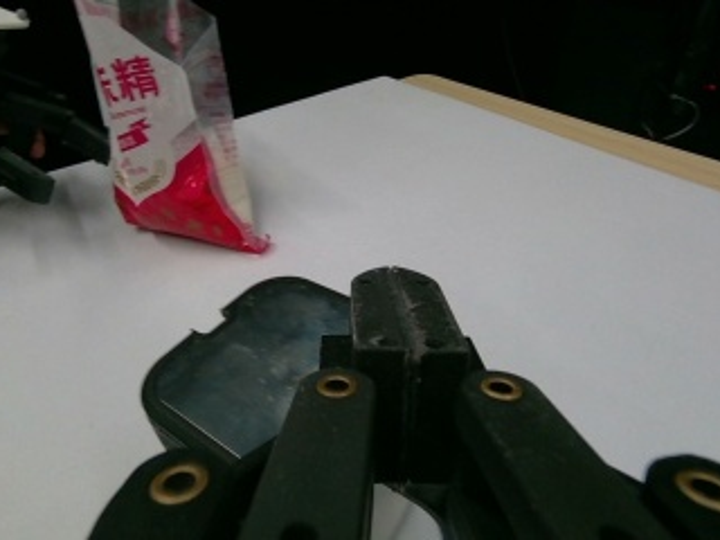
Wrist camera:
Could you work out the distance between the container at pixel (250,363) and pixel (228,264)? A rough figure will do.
19cm

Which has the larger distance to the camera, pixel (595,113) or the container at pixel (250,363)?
pixel (595,113)

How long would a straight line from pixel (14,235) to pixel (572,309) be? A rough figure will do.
43cm

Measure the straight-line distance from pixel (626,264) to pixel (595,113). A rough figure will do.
140cm

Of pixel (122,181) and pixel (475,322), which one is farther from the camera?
pixel (122,181)

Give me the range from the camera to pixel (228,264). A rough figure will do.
34cm

